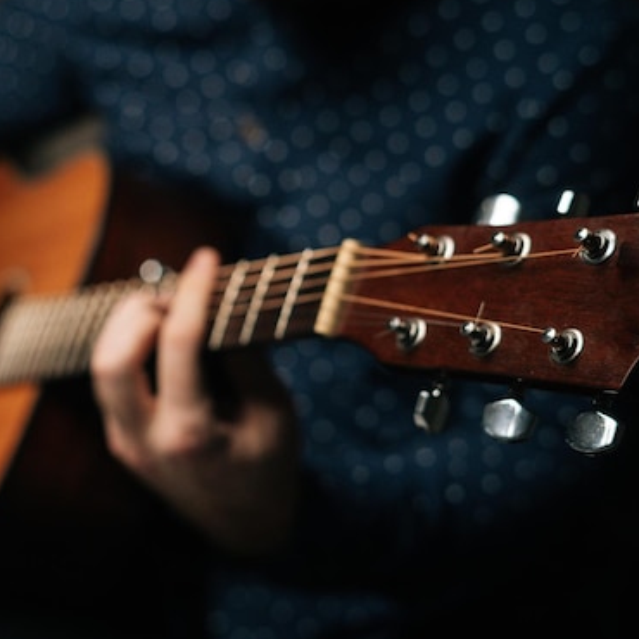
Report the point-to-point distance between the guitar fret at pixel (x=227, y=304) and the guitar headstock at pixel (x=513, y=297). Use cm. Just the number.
19.2

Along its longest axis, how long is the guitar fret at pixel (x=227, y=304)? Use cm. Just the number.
4.9

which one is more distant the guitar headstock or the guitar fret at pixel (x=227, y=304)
guitar fret

